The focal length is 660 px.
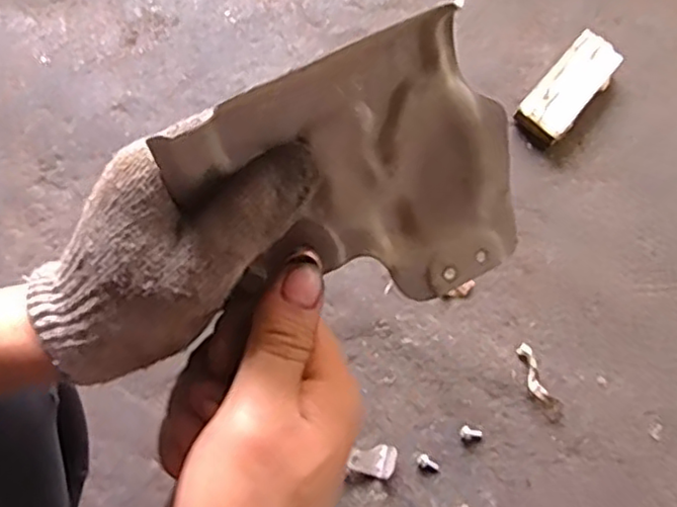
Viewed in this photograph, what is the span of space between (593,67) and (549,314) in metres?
0.310

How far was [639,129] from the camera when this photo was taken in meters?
0.840

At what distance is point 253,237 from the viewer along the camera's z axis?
22.8 cm

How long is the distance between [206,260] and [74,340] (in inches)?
2.38

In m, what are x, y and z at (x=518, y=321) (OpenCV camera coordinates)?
(0.199, 0.074, 0.767)

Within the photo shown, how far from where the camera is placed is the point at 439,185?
27.2 centimetres

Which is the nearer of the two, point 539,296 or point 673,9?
point 539,296

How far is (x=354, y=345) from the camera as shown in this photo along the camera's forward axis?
74.7cm

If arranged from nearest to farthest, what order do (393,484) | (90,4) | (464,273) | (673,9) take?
1. (464,273)
2. (393,484)
3. (90,4)
4. (673,9)

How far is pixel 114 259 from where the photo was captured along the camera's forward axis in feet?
0.742

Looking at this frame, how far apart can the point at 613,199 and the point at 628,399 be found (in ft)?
0.747

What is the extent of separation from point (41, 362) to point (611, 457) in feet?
2.139

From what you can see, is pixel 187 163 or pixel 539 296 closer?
pixel 187 163

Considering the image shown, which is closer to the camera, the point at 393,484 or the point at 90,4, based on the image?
the point at 393,484

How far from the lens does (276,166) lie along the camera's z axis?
22.9 cm

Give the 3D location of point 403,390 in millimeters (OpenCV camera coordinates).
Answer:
(68, 146, 739)

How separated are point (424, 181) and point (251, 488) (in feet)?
0.436

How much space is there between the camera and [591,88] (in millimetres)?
823

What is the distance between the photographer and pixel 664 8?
89.5 centimetres

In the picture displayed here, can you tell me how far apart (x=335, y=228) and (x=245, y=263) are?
0.146 feet

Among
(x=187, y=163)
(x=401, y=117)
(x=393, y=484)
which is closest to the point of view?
(x=187, y=163)

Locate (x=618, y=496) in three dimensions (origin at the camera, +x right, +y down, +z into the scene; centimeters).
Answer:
(28.7, 24.8, 73.1)

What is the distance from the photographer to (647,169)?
0.822 metres
